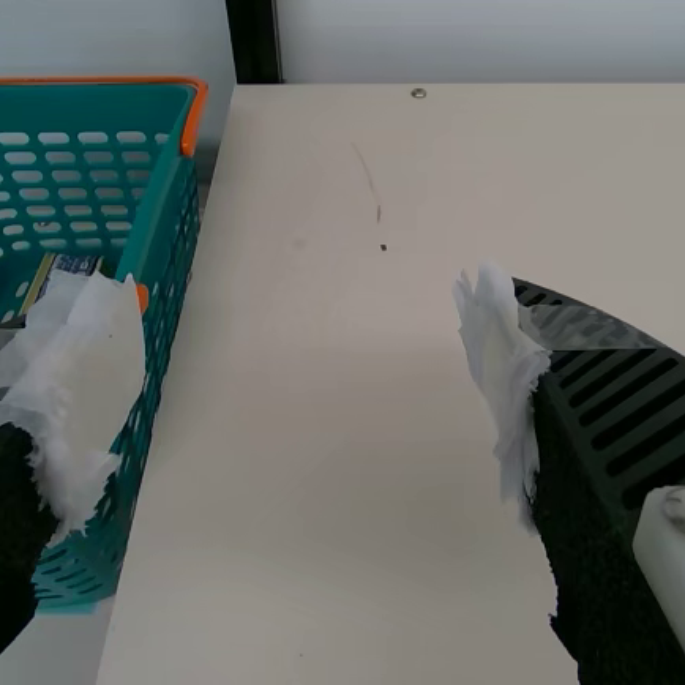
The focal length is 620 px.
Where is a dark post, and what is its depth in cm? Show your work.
Location: (251, 8)
Edges: (227, 7), (274, 3)
Size in pixels = √((274 − 227)² + (7 − 3)²) = 47 px
Actual size ≈ 4.2 cm
Distance = focal length × actual size / size in pixels = 620 × 4.2 / 47 = 55.4 cm
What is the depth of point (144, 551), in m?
0.291
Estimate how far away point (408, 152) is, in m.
0.502
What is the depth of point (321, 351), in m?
0.369
